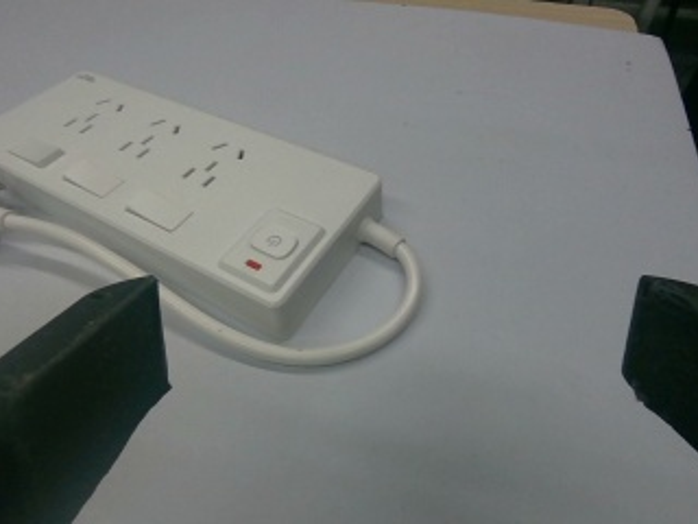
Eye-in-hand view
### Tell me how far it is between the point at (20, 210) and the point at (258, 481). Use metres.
Straight line: 0.197 metres.

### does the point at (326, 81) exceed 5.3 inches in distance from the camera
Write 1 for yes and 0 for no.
1

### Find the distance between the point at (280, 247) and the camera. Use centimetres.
Maybe 19.3 centimetres.

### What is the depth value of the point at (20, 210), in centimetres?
The point at (20, 210) sits about 24.9 centimetres away.

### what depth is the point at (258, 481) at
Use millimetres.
Around 161 millimetres.

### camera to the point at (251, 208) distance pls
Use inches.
Approximately 8.3 inches.

